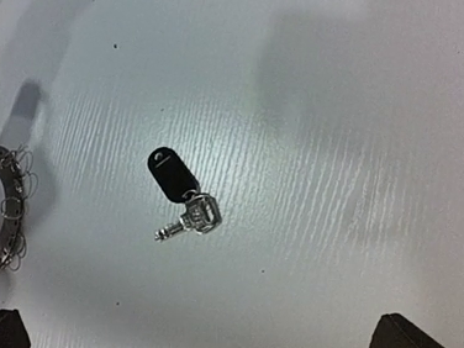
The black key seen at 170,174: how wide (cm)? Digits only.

2

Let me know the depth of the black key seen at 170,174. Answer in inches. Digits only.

12

